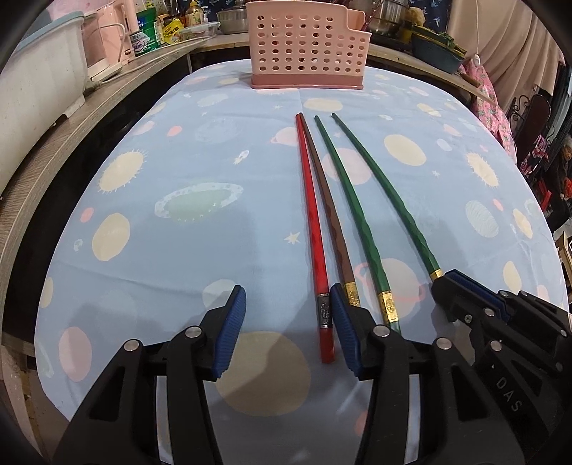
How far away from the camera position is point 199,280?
0.130m

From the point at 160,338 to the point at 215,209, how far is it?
0.101 m

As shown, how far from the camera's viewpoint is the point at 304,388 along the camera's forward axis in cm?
9.8

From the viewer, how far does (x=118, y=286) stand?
4.87 inches

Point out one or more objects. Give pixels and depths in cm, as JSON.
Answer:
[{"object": "red chopstick", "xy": [310, 215], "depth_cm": 15.6}, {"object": "worktop", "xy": [142, 200], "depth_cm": 16.5}, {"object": "pink basket", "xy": [304, 47], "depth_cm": 23.1}]

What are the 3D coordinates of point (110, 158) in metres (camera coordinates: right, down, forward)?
(-0.227, -0.095, 0.204)

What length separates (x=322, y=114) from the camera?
236mm

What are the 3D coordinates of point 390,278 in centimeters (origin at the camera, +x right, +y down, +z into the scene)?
(6.8, 3.1, 13.1)

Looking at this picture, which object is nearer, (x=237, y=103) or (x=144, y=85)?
(x=237, y=103)

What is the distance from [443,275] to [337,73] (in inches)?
12.56

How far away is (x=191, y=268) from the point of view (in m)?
0.134

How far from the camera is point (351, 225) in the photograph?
0.502ft

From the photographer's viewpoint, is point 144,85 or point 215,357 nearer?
point 215,357

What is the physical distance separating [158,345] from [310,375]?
7.9 cm

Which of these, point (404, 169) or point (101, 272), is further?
point (404, 169)

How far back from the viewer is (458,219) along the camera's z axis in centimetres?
15.7

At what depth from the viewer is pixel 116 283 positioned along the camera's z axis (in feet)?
0.408

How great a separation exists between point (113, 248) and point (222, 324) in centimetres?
13.2
